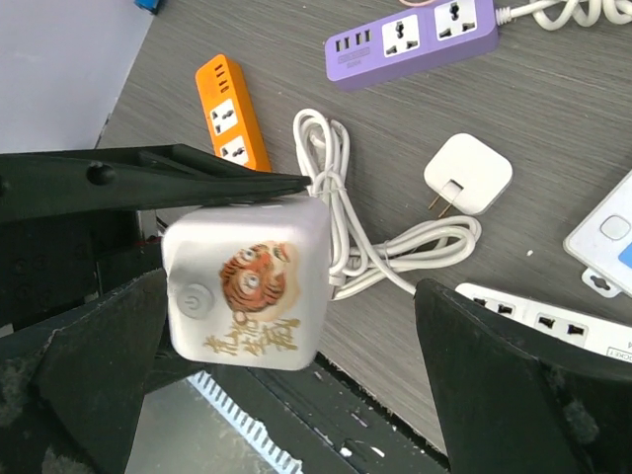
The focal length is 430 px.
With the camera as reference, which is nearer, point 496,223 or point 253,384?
point 496,223

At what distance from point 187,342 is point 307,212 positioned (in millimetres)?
67

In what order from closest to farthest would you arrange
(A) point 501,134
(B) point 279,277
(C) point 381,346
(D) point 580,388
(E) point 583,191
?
1. (D) point 580,388
2. (B) point 279,277
3. (E) point 583,191
4. (A) point 501,134
5. (C) point 381,346

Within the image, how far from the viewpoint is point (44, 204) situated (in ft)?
0.46

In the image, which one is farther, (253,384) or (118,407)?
(253,384)

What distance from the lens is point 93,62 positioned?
63.3cm

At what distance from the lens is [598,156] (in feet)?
1.15

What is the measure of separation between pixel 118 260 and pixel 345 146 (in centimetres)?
28.7

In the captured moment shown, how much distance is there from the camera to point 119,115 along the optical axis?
623 millimetres

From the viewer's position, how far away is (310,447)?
439 mm

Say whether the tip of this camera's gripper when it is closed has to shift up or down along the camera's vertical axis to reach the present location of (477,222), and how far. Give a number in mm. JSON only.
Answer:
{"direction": "up", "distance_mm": 29}

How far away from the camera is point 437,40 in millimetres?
387

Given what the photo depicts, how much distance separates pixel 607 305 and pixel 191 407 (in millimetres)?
446

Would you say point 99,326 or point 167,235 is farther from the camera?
point 167,235

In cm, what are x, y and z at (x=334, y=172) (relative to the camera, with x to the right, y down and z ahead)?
(1.7, -6.1, 40.7)

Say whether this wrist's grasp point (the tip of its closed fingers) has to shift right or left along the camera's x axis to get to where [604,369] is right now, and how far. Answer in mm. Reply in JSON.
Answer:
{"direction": "right", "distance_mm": 58}

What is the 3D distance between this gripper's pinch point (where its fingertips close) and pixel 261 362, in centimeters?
3.4

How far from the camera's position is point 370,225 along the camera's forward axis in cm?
43.3

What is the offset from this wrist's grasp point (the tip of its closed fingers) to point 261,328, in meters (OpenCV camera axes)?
(-0.011, 0.016, 0.006)

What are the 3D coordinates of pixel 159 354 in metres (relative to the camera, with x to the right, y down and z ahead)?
(-0.065, 0.048, 0.173)

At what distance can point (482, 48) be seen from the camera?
38.8 centimetres

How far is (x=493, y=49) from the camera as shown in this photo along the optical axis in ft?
1.29

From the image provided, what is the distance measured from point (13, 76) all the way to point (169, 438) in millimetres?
526

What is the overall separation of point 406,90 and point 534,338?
0.38 m

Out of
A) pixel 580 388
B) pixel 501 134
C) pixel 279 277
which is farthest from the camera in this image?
pixel 501 134

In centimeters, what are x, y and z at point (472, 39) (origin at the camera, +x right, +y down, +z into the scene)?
(13.5, -17.1, 37.4)

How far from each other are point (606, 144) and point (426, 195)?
146mm
